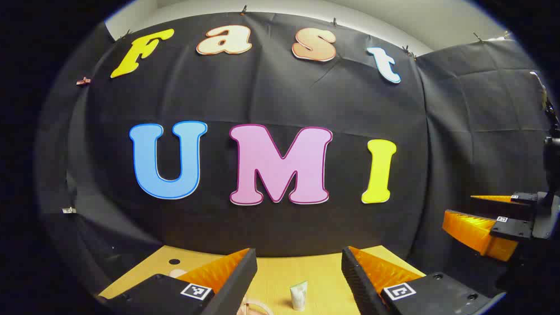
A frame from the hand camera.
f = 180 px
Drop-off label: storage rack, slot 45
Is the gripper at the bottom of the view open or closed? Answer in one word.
Open
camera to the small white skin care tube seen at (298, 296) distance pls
Around 31.7 centimeters.
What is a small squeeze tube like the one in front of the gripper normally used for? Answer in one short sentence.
It is used to hold and squeeze out something like a cream or paste.
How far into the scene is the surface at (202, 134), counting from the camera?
Around 60.1 centimeters.
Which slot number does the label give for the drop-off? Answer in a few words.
Slot 45
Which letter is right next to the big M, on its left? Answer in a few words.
The blue letter U
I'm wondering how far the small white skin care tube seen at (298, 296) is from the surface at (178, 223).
Around 56.5 centimeters.
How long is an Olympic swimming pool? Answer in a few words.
50 metres
